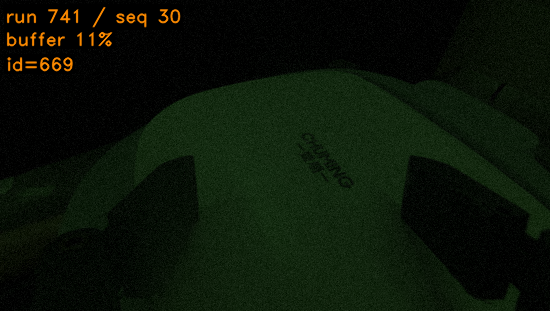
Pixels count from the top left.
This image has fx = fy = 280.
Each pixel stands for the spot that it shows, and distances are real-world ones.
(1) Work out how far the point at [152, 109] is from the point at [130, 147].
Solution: 123.9cm
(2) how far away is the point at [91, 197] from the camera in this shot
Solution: 13.6cm
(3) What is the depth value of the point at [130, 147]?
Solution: 15.7cm
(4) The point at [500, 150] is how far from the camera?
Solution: 12.9cm
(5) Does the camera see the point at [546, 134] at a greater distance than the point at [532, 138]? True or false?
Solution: True
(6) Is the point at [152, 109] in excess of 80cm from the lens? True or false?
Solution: True
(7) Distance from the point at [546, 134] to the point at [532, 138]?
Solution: 184.5cm
